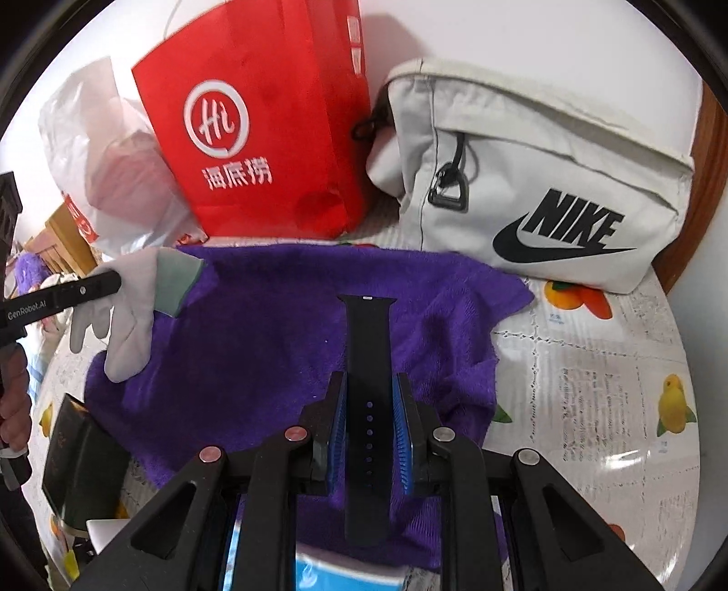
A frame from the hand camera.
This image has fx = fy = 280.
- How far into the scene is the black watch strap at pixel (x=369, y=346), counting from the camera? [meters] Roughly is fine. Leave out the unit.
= 0.12
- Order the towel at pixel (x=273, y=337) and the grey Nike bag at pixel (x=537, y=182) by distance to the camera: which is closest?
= grey Nike bag
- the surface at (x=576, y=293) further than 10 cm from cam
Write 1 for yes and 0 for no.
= 1
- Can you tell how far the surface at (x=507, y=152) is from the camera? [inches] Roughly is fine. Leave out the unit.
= 7
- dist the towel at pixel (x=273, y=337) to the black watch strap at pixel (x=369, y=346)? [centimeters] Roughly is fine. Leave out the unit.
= 13
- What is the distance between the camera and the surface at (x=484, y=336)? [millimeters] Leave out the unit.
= 182
